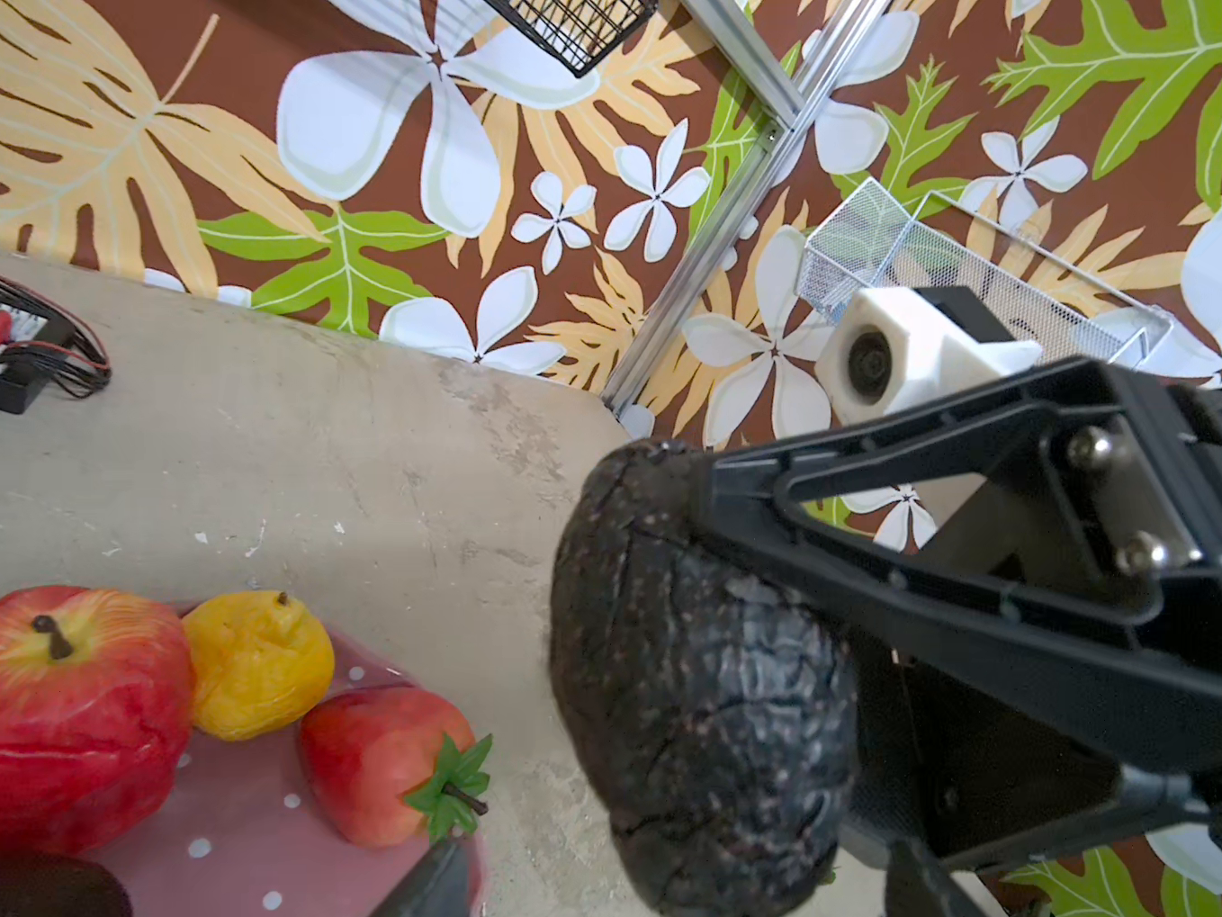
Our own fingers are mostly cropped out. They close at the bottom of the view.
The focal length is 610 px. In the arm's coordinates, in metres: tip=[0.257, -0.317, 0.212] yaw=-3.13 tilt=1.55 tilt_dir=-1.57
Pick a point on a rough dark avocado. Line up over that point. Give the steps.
Rough dark avocado: pixel (697, 692)
Where the gripper would land: (677, 876)
Gap right in the image ≈ -0.015 m (measured in the arm's xy plane; from this camera angle, the point appears right of the landing spot)
Gap up in the image ≈ 0.006 m
Image right, in the arm's axes = (cos(yaw), sin(yaw)) = (cos(-3.13), sin(-3.13)) = (-1.000, -0.012)
Image up, in the arm's axes = (-sin(yaw), cos(yaw)) = (0.012, -1.000)
Move = gap right × image right + gap up × image up = -0.015 × (-1.000, -0.012) + 0.006 × (0.012, -1.000) = (0.015, -0.006) m
Target = tip + move = (0.257, -0.317) + (0.015, -0.006) = (0.272, -0.323) m
Distance to move = √(0.015² + (-0.006)²) = 0.016 m
Already lined up (within 0.02 m)? 0.016 < 0.02, so yes
